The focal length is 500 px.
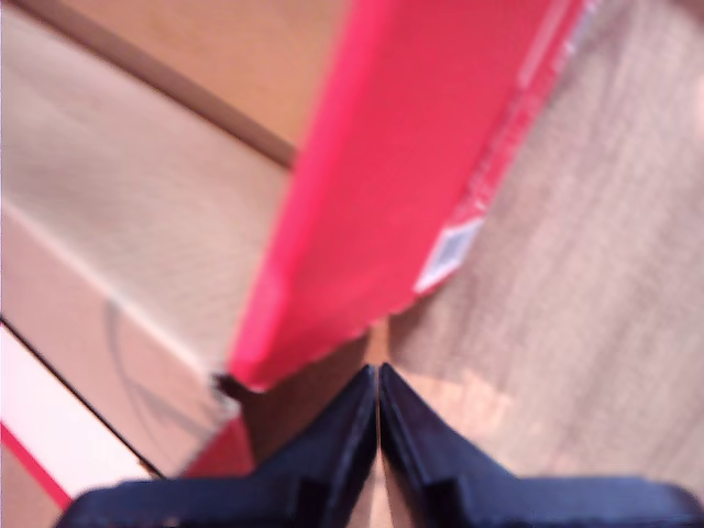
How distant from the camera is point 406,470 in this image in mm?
87

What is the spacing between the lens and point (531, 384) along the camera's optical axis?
174 millimetres

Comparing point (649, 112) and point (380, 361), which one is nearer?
point (649, 112)

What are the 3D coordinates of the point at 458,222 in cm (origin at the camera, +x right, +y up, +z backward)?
(2.7, 1.5, -14.2)

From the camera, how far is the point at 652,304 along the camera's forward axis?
152mm

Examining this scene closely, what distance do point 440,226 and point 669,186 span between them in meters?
0.07

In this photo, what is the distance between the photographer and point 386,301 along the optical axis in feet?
0.42

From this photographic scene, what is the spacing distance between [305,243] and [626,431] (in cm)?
13.7

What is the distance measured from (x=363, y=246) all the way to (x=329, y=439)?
0.120 ft

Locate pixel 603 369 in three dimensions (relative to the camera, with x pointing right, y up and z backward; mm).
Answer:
(77, -31, -162)

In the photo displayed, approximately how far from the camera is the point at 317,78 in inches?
7.70

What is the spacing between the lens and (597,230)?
0.15 meters

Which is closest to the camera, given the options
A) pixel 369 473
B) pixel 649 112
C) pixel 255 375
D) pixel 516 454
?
pixel 255 375

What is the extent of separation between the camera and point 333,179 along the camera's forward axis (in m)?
0.07

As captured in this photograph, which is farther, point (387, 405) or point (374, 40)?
point (387, 405)

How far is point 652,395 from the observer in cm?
15.6

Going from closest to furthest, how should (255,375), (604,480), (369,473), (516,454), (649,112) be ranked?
(604,480)
(255,375)
(369,473)
(649,112)
(516,454)

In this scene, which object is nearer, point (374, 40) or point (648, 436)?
point (374, 40)

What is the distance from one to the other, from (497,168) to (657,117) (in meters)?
0.05

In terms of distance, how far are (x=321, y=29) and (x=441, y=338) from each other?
12.6 cm

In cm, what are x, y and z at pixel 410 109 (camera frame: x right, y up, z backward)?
(0.8, 2.7, -8.2)

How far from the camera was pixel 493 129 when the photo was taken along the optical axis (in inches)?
4.84
